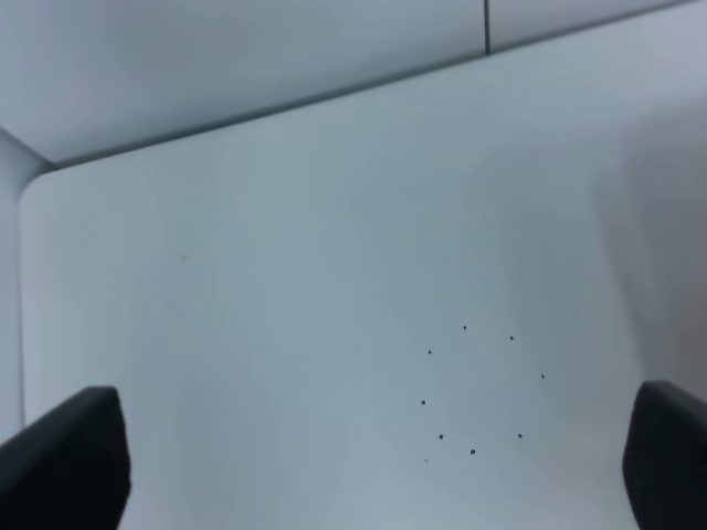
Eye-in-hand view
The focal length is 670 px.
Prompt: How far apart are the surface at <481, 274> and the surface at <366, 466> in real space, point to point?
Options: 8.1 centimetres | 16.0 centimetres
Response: 16.0 centimetres

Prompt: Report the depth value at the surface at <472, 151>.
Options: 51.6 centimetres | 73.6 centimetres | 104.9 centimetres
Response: 51.6 centimetres

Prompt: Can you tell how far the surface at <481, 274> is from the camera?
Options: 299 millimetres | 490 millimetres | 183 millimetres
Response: 490 millimetres

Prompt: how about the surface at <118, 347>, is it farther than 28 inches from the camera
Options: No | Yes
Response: No

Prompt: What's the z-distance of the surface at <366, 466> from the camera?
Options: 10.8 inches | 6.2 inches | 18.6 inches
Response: 18.6 inches

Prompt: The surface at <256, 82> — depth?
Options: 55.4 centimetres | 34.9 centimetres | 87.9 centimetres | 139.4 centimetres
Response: 55.4 centimetres

